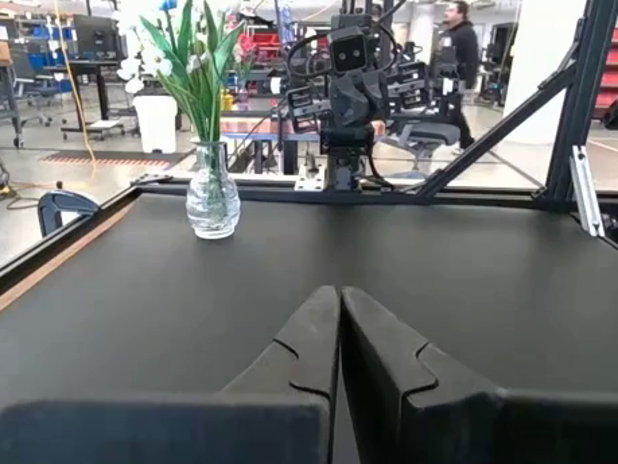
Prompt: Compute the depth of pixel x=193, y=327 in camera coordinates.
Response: 424 mm

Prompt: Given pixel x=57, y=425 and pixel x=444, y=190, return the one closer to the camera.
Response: pixel x=57, y=425

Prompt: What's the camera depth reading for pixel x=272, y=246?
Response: 602 mm

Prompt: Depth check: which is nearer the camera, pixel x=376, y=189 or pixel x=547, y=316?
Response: pixel x=547, y=316

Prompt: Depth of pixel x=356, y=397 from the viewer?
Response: 86 mm

